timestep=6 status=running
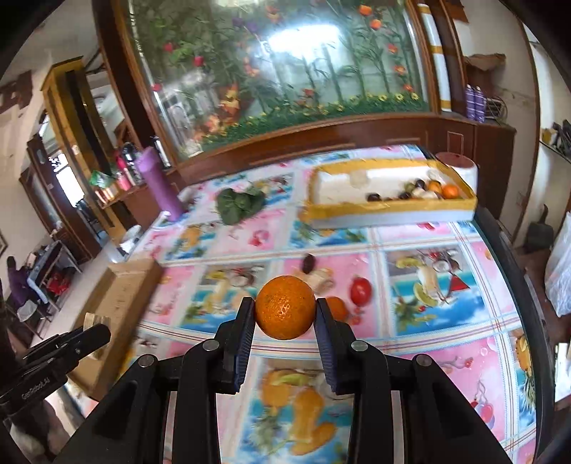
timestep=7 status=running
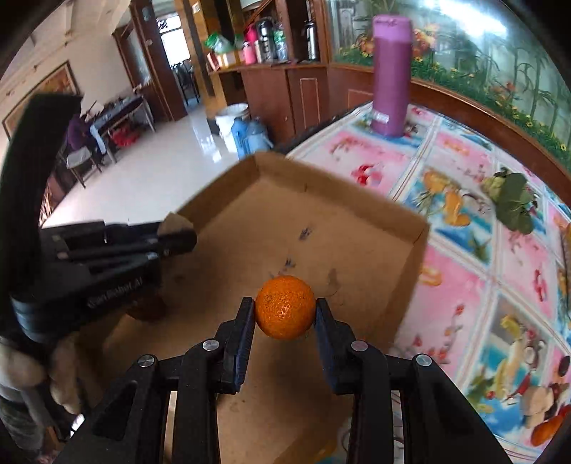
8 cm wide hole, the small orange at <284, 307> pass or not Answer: Yes.
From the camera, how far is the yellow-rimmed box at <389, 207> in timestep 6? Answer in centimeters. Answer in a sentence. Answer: The camera is 28.9 cm from the yellow-rimmed box at <389, 207> in timestep 6.
